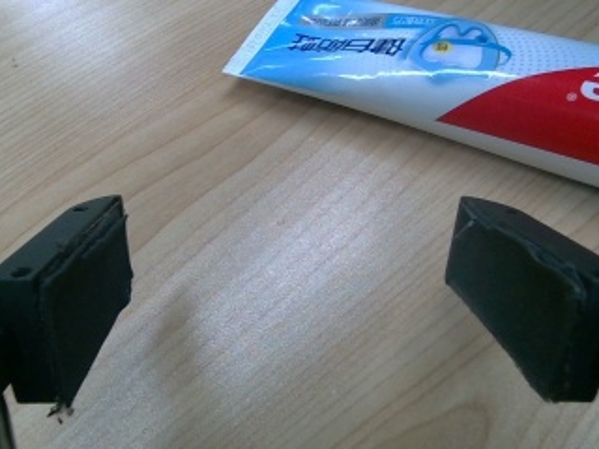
How far back from the lens is the toothpaste tube located at [467, 72]? Reply in plain English. -> The distance between the lens and the toothpaste tube located at [467, 72] is 12.7 cm.
Checking: how far is the spot at pixel [485, 174] from my camera right now? Reply in plain English. -> The distance from the camera to the spot at pixel [485, 174] comes out to 14.3 cm.
Estimate depth: the spot at pixel [100, 154]. Reply in plain English. -> From the lens, the spot at pixel [100, 154] is about 14.5 cm away.
How far does the spot at pixel [225, 358] lie from the point of view of this shot? Reply in plain English. -> The camera depth at the spot at pixel [225, 358] is 11.5 cm.
